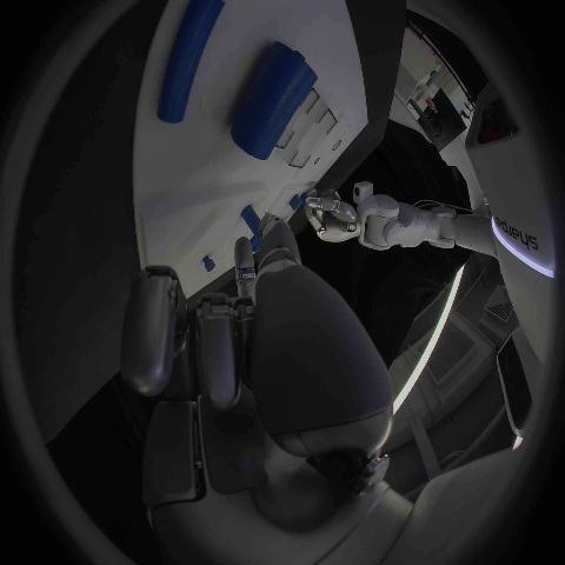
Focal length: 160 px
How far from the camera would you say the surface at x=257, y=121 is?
0.08m
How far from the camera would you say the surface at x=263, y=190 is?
0.18m
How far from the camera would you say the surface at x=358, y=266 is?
0.99m
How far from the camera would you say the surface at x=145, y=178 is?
0.07m
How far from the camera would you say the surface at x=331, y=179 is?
0.45m
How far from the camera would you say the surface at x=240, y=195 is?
0.15m
